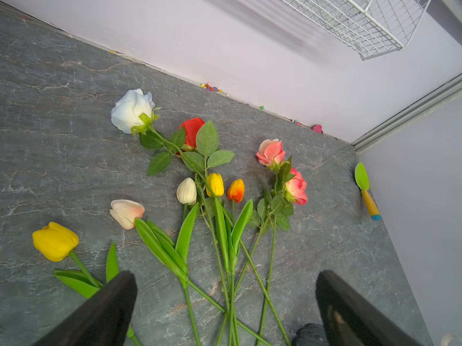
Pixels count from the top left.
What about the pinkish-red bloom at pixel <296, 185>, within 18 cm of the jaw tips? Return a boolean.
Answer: False
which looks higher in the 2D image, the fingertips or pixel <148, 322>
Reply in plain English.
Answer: The fingertips are higher in the 2D image.
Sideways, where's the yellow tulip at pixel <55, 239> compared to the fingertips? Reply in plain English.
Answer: Probably 20.1 cm left.
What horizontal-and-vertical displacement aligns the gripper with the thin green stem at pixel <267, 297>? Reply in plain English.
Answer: 7.8 cm right and 25.0 cm down in the gripper's own frame.
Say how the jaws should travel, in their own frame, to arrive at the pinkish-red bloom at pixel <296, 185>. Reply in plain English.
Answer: In the tool frame, the offset from the fingertips to the pinkish-red bloom at pixel <296, 185> is 16.8 cm right, 14.0 cm down and 31.9 cm forward.
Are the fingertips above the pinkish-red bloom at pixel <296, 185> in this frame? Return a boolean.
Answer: False.
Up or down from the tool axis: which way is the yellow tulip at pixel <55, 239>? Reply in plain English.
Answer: In the end effector's frame, pointing straight at the yellow tulip at pixel <55, 239> requires the gripper to move down.
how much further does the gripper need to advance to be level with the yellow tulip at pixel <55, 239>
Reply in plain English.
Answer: 11.1 cm forward.
